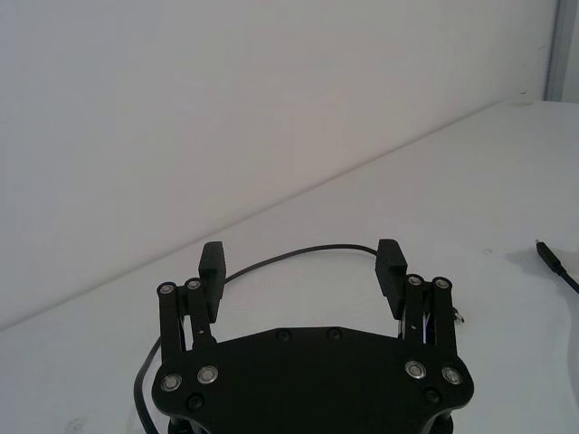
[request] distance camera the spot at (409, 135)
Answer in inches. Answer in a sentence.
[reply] The spot at (409, 135) sits 24.1 in from the camera.
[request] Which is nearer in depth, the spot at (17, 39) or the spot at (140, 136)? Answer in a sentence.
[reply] Of the spot at (17, 39) and the spot at (140, 136), the one in front from the camera's view is the spot at (17, 39).
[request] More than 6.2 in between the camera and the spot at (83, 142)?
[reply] yes
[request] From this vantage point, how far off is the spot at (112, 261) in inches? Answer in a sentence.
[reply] The image puts the spot at (112, 261) at a depth of 16.2 in.
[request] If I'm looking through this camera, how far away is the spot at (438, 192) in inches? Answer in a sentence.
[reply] From the viewpoint of this photo, the spot at (438, 192) is 18.2 in away.
